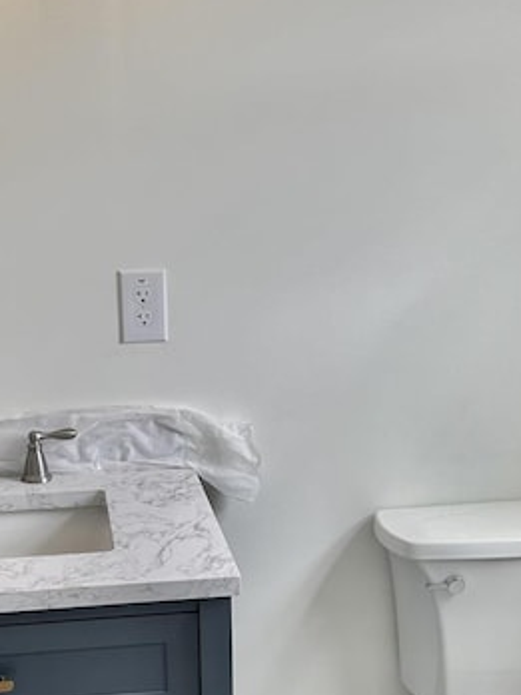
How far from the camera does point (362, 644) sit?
2164 mm

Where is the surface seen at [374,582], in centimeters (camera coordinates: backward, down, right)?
(-214, 43, 21)

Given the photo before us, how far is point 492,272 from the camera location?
81.4 inches

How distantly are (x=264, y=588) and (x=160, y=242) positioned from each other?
0.65m

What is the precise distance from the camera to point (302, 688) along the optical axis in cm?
216

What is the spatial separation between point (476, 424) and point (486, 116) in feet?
1.73

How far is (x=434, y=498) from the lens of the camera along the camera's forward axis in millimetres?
2126

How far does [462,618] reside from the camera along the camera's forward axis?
78.2 inches

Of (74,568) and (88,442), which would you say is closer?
(74,568)

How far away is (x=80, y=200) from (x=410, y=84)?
57 cm

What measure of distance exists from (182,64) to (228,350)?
0.47 meters

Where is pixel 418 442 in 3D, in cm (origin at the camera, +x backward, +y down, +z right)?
(-210, 17, 28)

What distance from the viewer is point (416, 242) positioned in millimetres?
2032

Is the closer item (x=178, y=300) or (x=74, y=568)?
(x=74, y=568)

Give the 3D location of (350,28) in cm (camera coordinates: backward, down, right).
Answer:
(-195, -50, 14)

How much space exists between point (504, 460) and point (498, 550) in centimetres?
24

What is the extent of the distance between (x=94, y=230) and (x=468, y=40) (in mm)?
683

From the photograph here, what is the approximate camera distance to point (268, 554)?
2.10 m

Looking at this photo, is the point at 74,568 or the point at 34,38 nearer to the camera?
the point at 74,568

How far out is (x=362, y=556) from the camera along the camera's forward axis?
2.13 metres

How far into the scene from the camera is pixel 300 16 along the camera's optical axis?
193 cm
